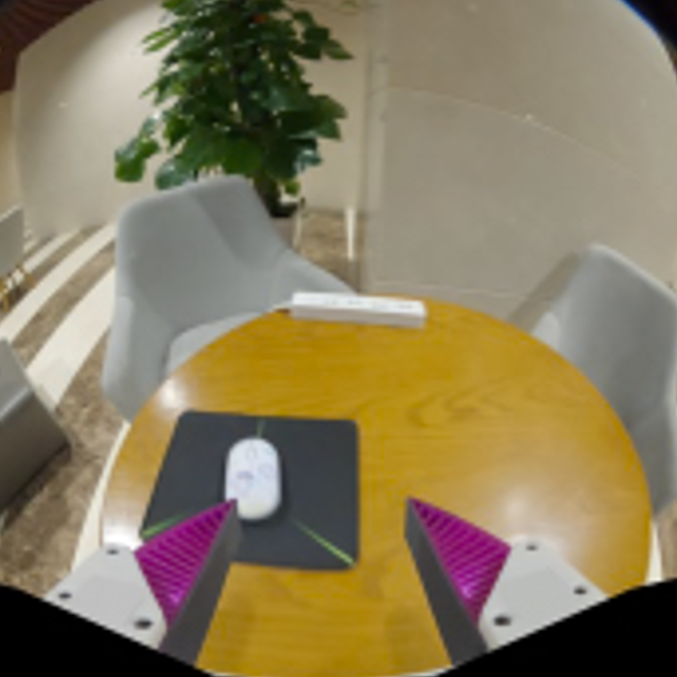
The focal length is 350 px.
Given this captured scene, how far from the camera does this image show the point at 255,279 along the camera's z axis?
117.1 cm

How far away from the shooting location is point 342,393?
19.23 inches

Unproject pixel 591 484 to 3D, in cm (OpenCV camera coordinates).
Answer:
(37.3, 19.8, 36.4)

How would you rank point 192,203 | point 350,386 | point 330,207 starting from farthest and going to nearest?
point 330,207
point 192,203
point 350,386

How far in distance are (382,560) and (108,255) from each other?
3518mm

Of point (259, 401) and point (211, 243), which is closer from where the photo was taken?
point (259, 401)

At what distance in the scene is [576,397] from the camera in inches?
19.66

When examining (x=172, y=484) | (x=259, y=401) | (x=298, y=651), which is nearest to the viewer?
(x=298, y=651)

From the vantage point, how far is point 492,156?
83.1cm

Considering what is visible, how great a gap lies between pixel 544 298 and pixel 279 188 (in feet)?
4.531

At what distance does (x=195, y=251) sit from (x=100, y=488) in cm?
100.0

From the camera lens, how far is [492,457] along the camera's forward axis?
1.340 feet

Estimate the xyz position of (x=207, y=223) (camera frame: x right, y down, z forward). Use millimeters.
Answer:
(-427, -392, 1054)

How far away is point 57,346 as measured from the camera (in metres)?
1.709

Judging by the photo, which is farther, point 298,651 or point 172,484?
point 172,484

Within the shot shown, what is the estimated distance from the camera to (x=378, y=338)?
0.589 m

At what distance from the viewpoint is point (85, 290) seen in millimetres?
2252

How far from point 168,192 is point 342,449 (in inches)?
39.54

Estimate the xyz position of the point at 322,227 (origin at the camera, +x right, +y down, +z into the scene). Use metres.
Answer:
(-0.146, -1.087, 3.266)

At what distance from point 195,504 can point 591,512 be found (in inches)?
20.34

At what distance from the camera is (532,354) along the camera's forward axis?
585 millimetres

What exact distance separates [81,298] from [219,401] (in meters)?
2.535

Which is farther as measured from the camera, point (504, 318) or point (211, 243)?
point (504, 318)
